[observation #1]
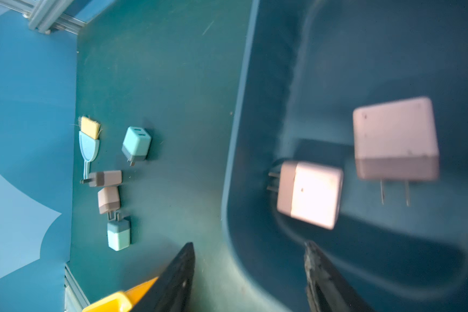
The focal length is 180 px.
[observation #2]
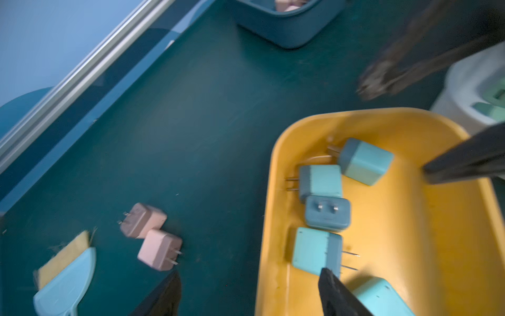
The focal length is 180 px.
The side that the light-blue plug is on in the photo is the right.
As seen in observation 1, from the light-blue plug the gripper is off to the right.
